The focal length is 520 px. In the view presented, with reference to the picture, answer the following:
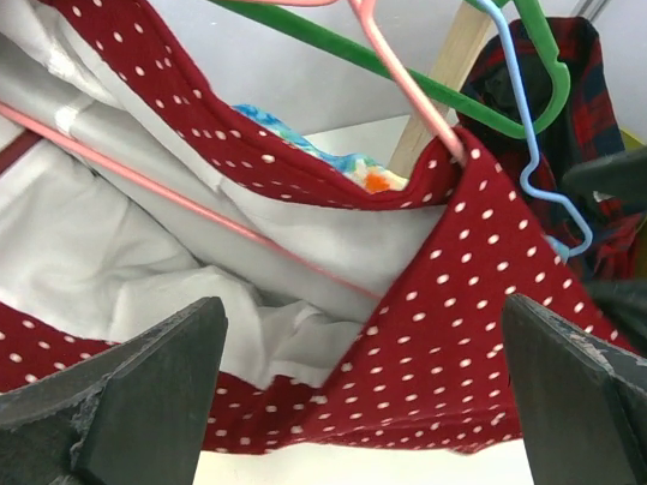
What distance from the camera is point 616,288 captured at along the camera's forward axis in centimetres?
21.9

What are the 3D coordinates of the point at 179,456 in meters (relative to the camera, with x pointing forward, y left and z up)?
(0.115, 0.031, -0.046)

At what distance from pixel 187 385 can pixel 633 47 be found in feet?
2.81

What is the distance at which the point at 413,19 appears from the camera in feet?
2.12

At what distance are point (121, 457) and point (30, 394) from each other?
0.69 inches

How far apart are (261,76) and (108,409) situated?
0.58 m

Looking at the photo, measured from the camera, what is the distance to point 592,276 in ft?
1.78

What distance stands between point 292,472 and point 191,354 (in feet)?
1.43

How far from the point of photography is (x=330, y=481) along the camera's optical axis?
0.51m

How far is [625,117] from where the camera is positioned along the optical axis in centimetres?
77.6

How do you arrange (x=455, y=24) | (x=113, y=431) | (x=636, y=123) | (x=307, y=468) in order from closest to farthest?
(x=113, y=431)
(x=455, y=24)
(x=307, y=468)
(x=636, y=123)

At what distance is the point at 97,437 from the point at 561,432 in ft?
0.28

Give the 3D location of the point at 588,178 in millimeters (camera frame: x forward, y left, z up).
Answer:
(272, -146, 35)

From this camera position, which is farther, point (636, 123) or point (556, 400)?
point (636, 123)

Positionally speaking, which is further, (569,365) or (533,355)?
(533,355)

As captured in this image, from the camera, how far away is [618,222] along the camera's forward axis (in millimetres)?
523

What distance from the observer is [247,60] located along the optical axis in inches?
23.36

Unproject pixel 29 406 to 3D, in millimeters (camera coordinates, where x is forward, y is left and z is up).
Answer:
(79, 42, -24)

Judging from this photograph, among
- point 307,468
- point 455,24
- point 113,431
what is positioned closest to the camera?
point 113,431

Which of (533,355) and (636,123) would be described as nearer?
(533,355)

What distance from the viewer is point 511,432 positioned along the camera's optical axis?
25.2 cm

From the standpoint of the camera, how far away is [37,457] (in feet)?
0.22

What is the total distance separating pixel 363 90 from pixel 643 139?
1.467ft
